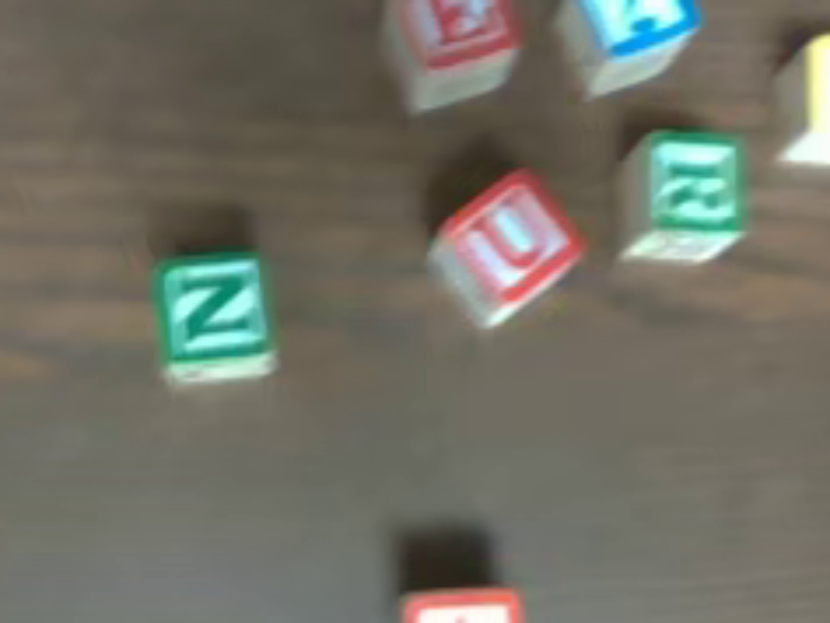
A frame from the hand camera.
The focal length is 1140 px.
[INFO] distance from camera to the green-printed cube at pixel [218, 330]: 30.5 centimeters
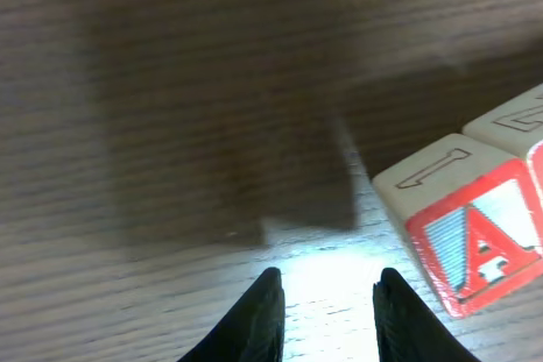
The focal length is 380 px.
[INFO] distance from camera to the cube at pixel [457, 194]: 8.0 centimeters
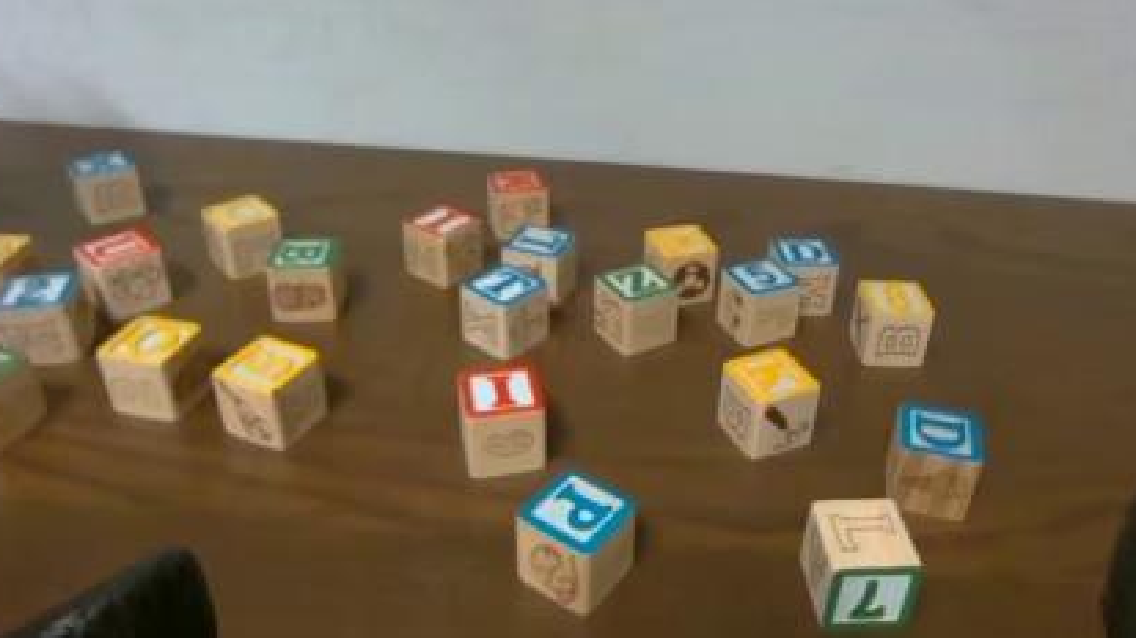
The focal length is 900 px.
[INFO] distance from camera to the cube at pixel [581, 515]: 29.2 centimeters
